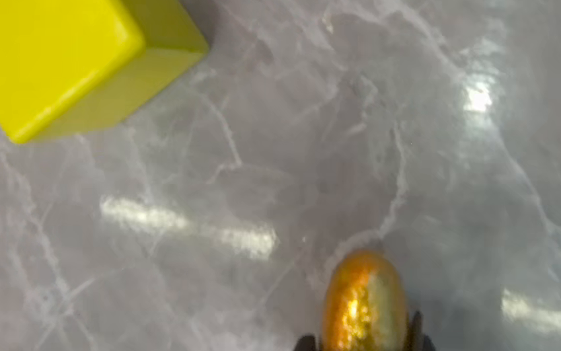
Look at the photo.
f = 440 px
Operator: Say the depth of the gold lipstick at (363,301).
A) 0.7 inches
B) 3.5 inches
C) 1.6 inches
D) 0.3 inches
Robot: B)
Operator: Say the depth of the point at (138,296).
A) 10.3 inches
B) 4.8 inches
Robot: B)
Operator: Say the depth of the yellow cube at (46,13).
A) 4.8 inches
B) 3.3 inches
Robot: B)
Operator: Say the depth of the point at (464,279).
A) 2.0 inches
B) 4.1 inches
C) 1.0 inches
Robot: B)
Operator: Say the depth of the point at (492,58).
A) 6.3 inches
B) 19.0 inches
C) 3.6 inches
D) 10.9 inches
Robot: C)
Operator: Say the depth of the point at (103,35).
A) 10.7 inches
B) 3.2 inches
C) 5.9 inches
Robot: B)
